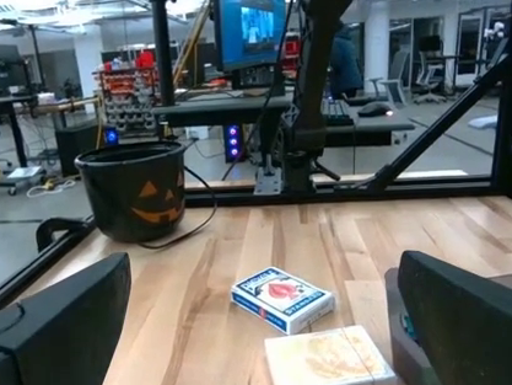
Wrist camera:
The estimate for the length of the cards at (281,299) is 9.8 centimeters.
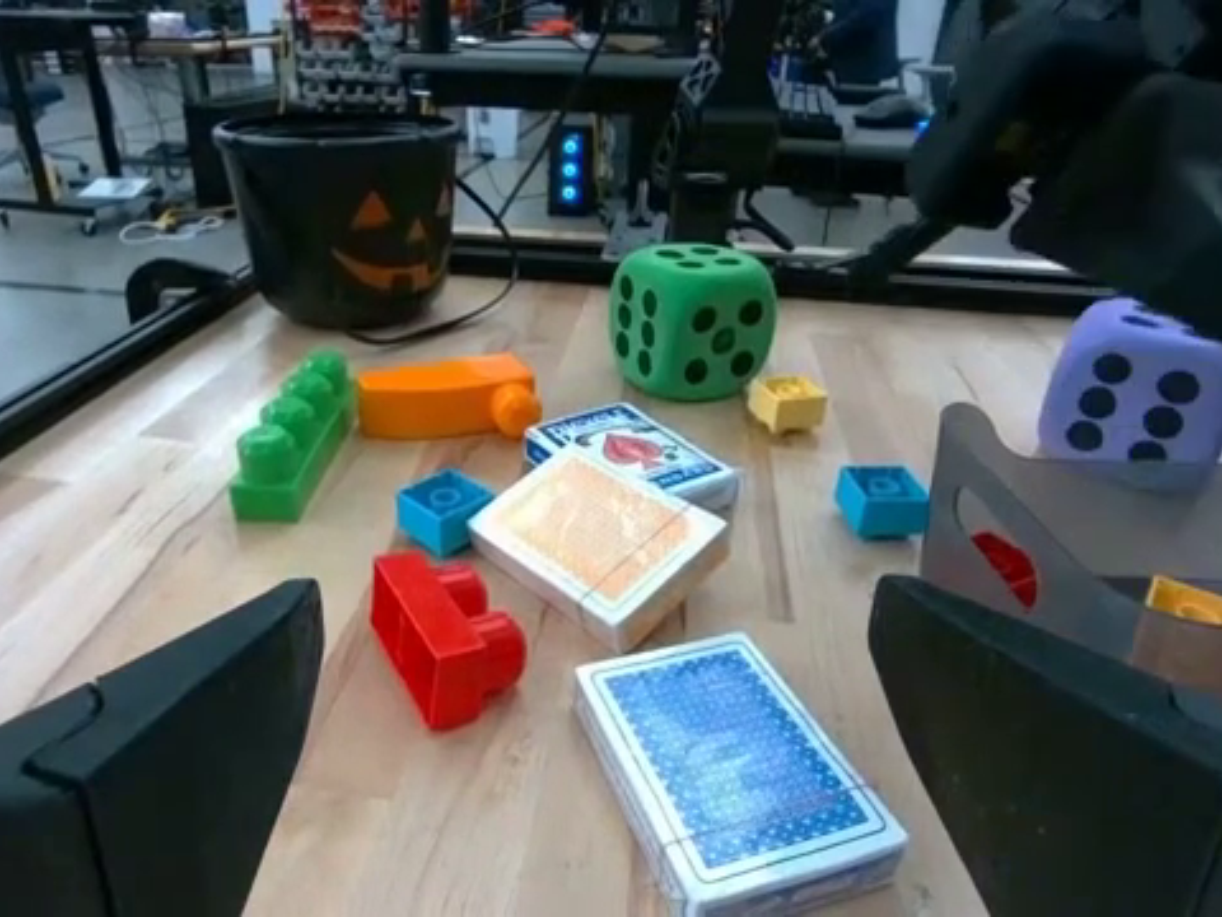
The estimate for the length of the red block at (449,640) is 6.8 centimeters.
